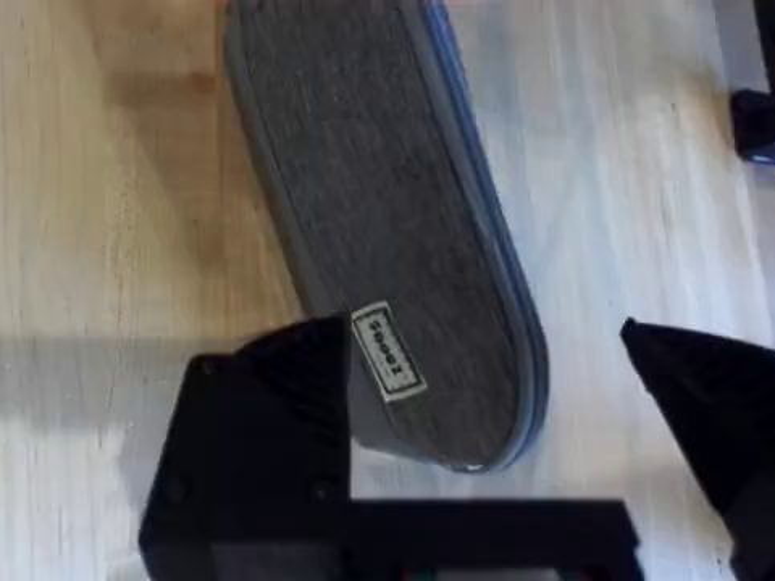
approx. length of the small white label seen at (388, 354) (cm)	4
